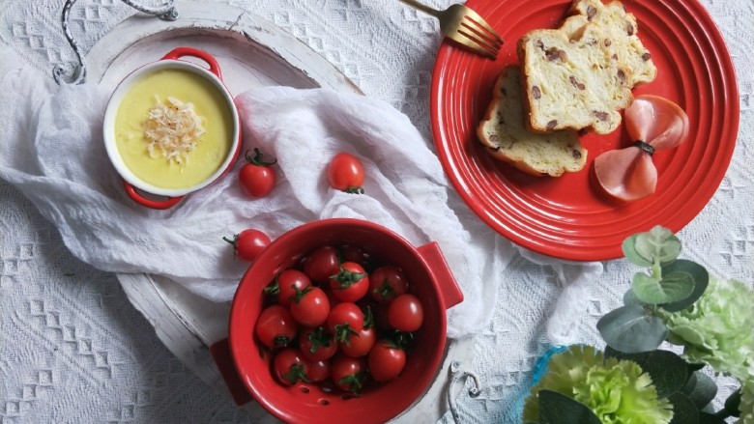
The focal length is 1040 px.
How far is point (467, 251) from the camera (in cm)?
86.3
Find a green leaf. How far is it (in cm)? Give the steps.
Position in the image: (658, 368)
Edge pixels: (608, 346), (685, 381)
Apparent size = √((685 − 608)² + (381 − 346)²) = 85 px
Actual size ≈ 5.5 cm
Distance = focal length × actual size / apparent size = 1040 × 5.5 / 85 = 67.3 cm
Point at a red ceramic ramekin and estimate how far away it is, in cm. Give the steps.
Position in the image: (115, 101)
Edge pixels: (142, 204), (198, 49)
Apparent size = √((198 − 142)² + (204 − 49)²) = 165 px
Actual size ≈ 13.1 cm
Distance = focal length × actual size / apparent size = 1040 × 13.1 / 165 = 82.6 cm
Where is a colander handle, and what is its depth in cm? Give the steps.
Position in the image: (229, 372)
Edge pixels: (217, 342), (244, 404)
Apparent size = √((244 − 217)² + (404 − 342)²) = 68 px
Actual size ≈ 5.3 cm
Distance = focal length × actual size / apparent size = 1040 × 5.3 / 68 = 81.1 cm
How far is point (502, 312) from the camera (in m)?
0.89
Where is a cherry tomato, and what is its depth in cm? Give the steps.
Position in the image: (256, 175)
Edge pixels: (256, 148), (257, 196)
Apparent size = √((257 − 256)² + (196 − 148)²) = 48 px
Actual size ≈ 3.9 cm
Distance = focal length × actual size / apparent size = 1040 × 3.9 / 48 = 84.5 cm
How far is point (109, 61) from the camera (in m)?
0.85
